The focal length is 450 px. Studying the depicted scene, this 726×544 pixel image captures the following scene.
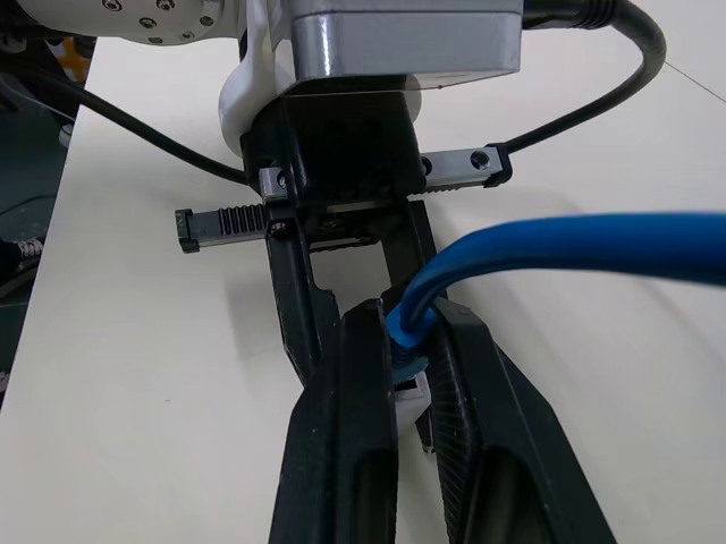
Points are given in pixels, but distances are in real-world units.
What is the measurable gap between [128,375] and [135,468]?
3.4 centimetres

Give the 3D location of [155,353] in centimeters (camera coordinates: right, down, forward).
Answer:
(-7.5, 2.9, 16.5)

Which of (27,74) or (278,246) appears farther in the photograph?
(27,74)

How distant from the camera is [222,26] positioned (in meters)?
0.158

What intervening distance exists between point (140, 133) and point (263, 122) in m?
0.083

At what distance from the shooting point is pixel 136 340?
16.8 centimetres

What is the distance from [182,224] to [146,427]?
0.231 feet

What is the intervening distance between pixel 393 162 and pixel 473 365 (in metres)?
0.069

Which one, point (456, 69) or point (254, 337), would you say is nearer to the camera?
point (456, 69)

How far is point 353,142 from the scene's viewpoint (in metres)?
0.119

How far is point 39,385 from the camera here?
157mm

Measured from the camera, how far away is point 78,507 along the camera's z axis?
13.3cm

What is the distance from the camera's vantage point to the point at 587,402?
154mm

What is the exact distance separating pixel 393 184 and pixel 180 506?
0.114 metres

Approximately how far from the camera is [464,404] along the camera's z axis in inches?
2.54

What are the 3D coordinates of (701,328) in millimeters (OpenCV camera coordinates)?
(134, 21, 173)

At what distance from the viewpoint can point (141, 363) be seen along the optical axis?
162 mm

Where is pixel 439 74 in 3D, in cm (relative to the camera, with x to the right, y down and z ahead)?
(1.5, -3.6, 8.0)

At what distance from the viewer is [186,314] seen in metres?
0.174

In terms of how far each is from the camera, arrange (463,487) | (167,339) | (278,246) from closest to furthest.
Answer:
(463,487), (278,246), (167,339)

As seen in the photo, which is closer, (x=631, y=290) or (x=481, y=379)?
(x=481, y=379)

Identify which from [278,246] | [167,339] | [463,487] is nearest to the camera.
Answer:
[463,487]

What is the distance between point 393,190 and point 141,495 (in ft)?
0.389
